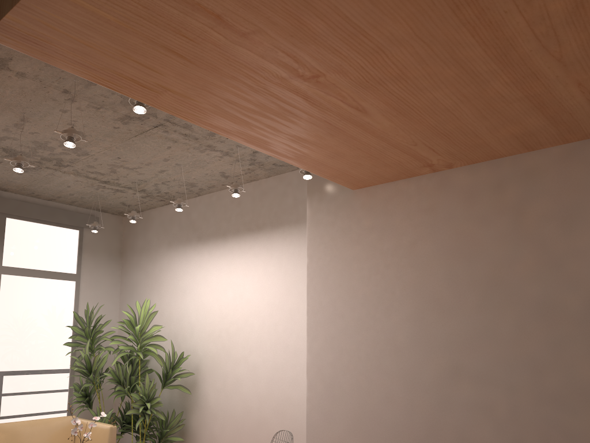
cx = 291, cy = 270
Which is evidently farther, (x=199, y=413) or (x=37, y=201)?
(x=37, y=201)

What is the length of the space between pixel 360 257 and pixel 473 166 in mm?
1012

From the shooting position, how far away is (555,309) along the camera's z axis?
292 centimetres

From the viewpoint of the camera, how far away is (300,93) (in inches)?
94.3

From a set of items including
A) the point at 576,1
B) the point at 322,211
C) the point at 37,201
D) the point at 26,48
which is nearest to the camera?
the point at 576,1

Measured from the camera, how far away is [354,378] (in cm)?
373

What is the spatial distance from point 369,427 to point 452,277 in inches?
47.7

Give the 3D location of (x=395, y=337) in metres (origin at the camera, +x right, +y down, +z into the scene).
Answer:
(0.73, 0.47, 3.55)

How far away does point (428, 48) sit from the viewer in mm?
2024

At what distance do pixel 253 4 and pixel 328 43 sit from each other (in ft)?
1.18

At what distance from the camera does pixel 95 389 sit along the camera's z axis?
6029 millimetres

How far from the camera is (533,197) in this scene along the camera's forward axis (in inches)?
121

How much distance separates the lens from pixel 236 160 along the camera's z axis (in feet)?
15.2

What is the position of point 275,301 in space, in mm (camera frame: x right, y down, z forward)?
(-162, 322, 5281)

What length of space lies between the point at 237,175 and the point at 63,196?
2.44 metres

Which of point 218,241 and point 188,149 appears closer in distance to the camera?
point 188,149

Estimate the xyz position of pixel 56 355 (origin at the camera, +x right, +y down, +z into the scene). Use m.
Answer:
(-2.98, 1.07, 6.47)

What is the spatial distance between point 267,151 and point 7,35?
1.53m

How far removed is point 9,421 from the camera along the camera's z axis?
5983mm

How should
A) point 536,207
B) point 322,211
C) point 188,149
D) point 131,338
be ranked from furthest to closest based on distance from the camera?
1. point 131,338
2. point 188,149
3. point 322,211
4. point 536,207

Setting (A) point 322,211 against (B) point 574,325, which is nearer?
(B) point 574,325

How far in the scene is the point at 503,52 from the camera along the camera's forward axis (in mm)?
2043

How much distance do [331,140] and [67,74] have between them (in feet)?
6.19
